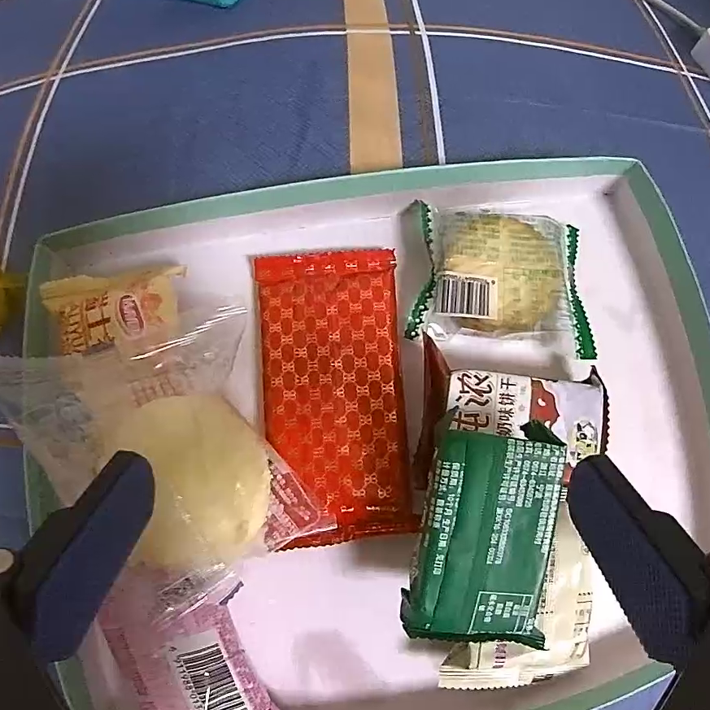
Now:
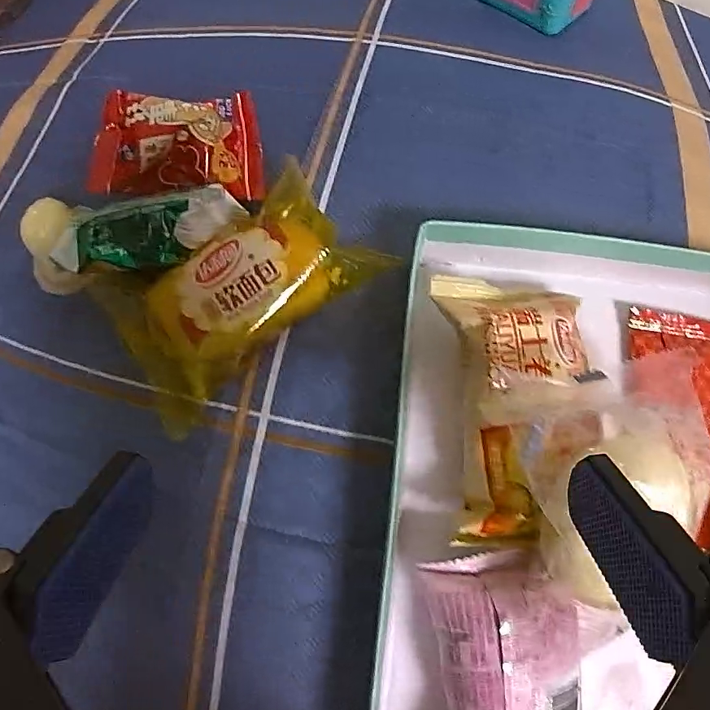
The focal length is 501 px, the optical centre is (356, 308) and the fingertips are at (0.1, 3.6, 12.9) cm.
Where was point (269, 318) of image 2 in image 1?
out of view
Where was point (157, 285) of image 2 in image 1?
out of view
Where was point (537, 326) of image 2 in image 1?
[103, 308]
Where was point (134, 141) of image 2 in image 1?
out of view
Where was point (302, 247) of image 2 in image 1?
out of view
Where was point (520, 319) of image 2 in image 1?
[88, 305]
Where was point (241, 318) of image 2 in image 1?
out of view
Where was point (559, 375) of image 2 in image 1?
[123, 349]
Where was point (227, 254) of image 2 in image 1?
out of view
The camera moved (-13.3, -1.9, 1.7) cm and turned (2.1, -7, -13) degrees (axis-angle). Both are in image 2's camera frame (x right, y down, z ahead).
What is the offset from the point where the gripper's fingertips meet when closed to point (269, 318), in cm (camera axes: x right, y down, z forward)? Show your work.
Same point in image 1: out of view, so can't triangulate
Depth ~ 17.4 cm
Right of the camera = (x - centre x) * depth / focal length = (269 - 356) * 17.4 / 501 = -3.0 cm
Down from the camera = (y - centre y) * depth / focal length = (318 - 308) * 17.4 / 501 = 0.3 cm
Offset = (right, down, depth) - fingertips = (-3.0, 0.3, 17.4) - (0.1, 3.6, 12.9) = (-3.1, -3.3, 4.5) cm
Would closing now pinch that exact spot? no
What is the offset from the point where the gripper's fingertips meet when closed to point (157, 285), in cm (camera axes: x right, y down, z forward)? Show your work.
Same point in image 1: out of view, so can't triangulate
Depth ~ 17.3 cm
Right of the camera ~ -7.3 cm
Down from the camera ~ -0.9 cm
Offset = (right, down, depth) - fingertips = (-7.3, -0.9, 17.3) - (0.1, 3.6, 12.9) = (-7.4, -4.5, 4.4) cm
Would closing now pinch that exact spot? no
